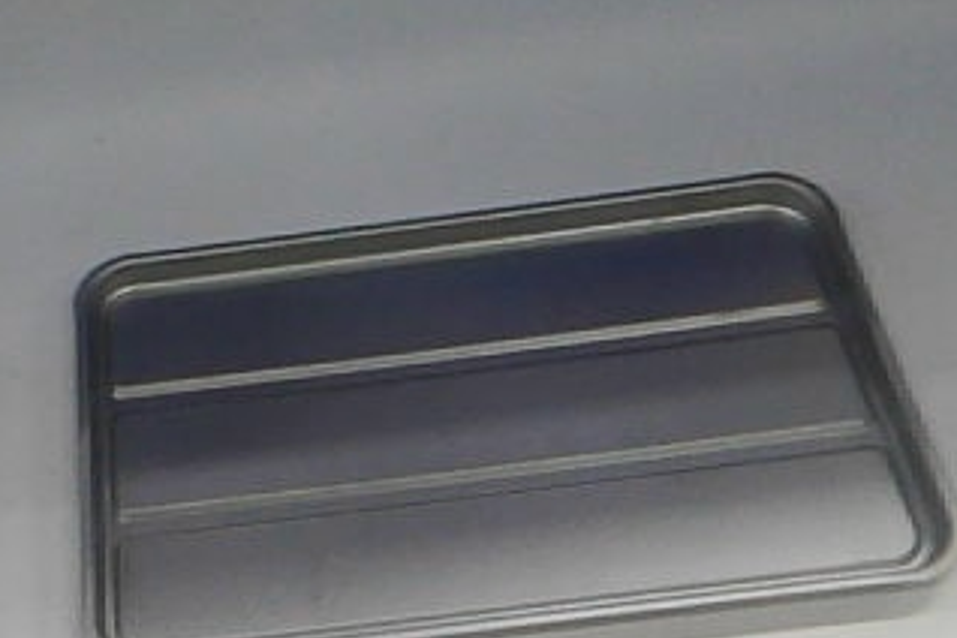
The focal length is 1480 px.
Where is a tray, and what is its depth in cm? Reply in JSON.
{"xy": [621, 407], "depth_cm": 42.5}
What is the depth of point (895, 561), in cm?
39.0
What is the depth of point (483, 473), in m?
0.42
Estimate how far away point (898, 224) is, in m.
0.46
